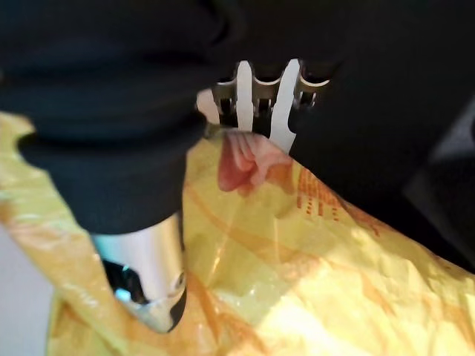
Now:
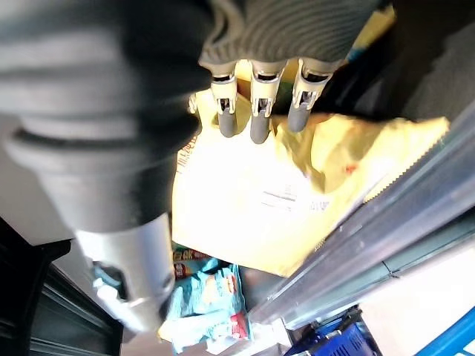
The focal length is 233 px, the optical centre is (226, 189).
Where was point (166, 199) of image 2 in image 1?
on the gripper
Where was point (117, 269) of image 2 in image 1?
on the gripper
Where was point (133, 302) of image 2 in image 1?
on the gripper
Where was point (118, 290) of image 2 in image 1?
on the gripper
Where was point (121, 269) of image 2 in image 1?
on the gripper
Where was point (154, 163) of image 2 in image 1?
on the gripper
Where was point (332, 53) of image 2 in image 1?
on the gripper
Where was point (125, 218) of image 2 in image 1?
on the gripper
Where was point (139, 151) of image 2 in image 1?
on the gripper
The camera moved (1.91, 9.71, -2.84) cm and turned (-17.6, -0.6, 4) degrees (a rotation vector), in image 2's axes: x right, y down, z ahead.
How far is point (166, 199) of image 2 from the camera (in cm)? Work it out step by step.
Same point in image 1: it moves with the camera, so can't triangulate
Depth ≈ 7.2 cm
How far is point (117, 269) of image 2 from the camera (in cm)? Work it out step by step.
Same point in image 1: it moves with the camera, so can't triangulate
Depth ≈ 7.9 cm
